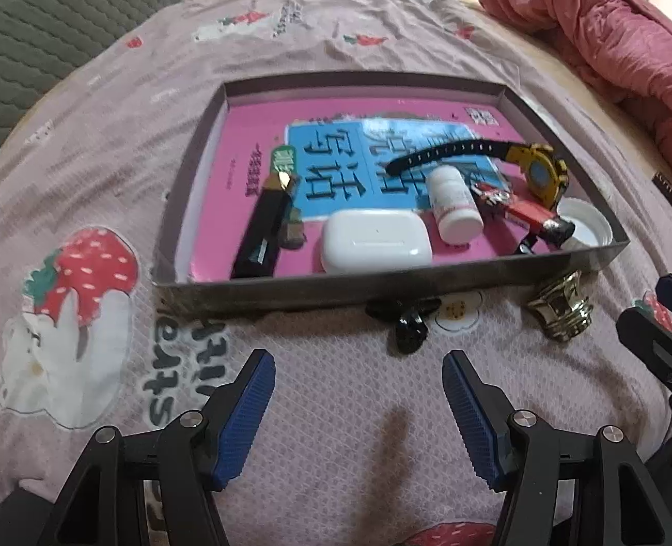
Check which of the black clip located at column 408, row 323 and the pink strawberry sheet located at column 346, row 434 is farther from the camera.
The black clip
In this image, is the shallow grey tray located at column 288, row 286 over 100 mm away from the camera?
Yes
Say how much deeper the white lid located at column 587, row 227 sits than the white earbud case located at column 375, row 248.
26 mm
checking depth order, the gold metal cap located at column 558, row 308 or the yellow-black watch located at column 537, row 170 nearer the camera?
The gold metal cap
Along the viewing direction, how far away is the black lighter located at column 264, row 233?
164 mm
